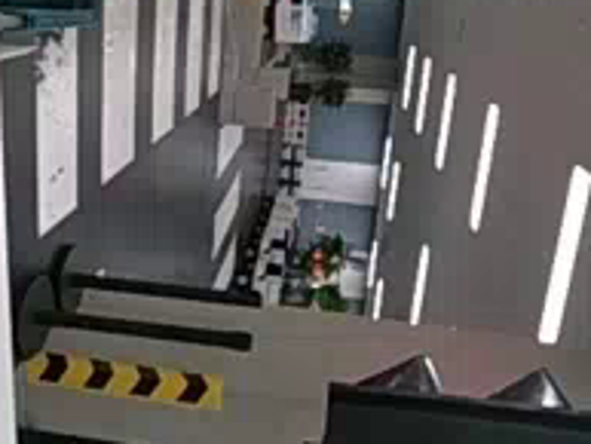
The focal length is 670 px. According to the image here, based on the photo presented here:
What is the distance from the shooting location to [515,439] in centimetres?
181.3

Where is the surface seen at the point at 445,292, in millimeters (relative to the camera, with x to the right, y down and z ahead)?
(1695, 792, 7881)

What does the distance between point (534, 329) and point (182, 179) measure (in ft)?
9.20

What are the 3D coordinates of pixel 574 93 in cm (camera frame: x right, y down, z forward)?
(182.8, -86.0, 450.4)

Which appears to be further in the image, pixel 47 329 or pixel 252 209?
pixel 252 209

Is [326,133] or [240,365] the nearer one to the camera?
[240,365]

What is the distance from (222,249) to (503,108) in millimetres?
3605

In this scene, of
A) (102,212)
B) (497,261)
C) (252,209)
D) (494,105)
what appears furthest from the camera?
(252,209)

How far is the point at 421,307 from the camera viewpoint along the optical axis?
29.932 feet

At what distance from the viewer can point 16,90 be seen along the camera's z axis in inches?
87.87

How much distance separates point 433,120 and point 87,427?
787.0 centimetres

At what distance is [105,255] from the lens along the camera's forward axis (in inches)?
139.05

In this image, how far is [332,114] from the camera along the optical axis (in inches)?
563.94

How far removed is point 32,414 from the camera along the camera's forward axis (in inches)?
105.86

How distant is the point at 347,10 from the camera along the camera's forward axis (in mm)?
13611

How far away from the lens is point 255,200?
12.03 m

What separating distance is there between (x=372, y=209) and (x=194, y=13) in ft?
33.39

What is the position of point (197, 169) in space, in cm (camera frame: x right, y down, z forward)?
(-88.7, -47.2, 589.1)

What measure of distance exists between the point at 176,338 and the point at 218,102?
440.3 cm

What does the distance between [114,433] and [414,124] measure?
943.7 cm

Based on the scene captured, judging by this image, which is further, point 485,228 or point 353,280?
point 353,280

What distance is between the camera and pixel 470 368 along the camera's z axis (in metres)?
2.96

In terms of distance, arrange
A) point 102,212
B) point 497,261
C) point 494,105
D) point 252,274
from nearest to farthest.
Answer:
1. point 102,212
2. point 497,261
3. point 494,105
4. point 252,274
